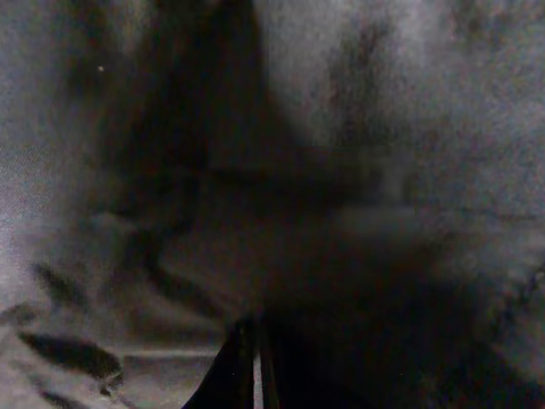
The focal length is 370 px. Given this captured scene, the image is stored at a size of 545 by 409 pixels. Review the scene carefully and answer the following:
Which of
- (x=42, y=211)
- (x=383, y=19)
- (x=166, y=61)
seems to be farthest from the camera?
(x=42, y=211)

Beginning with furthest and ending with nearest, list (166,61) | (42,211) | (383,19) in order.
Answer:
(42,211) → (166,61) → (383,19)

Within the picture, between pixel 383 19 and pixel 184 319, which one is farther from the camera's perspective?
pixel 184 319

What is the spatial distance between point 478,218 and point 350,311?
3.8cm

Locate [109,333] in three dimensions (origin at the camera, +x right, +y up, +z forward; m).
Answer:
(-0.052, -0.041, 0.115)

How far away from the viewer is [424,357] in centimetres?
9.7

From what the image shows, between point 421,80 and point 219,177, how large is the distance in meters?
0.054

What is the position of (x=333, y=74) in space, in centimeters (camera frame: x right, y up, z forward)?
(1.3, 2.9, 8.1)

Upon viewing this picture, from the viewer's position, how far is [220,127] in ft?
0.311

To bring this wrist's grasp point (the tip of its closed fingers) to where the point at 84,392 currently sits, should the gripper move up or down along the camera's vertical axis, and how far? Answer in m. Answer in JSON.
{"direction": "down", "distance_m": 0.029}

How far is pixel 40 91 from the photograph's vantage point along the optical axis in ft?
0.334

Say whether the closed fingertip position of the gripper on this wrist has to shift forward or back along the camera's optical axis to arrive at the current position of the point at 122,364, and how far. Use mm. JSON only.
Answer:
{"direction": "forward", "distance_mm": 21}

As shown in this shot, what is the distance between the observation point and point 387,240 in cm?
9.0

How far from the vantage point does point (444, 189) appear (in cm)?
8.4

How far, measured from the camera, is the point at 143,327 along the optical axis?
4.38 inches

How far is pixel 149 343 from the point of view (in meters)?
0.111

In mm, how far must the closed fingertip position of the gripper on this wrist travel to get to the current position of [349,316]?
23

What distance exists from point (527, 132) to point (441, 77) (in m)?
0.022

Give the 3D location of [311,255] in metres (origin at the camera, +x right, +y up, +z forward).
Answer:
(0.010, -0.013, 0.095)

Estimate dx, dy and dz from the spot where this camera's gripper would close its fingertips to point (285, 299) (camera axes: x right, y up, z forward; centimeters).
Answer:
(0.5, 0.9, 0.4)

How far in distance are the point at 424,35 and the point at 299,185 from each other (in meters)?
0.042

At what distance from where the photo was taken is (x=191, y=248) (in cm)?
10.4

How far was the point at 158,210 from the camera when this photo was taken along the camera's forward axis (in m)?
0.105

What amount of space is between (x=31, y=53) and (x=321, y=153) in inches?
3.29

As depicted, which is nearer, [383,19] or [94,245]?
[383,19]

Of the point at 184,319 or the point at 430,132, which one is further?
the point at 184,319

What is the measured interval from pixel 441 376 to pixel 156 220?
8.9cm
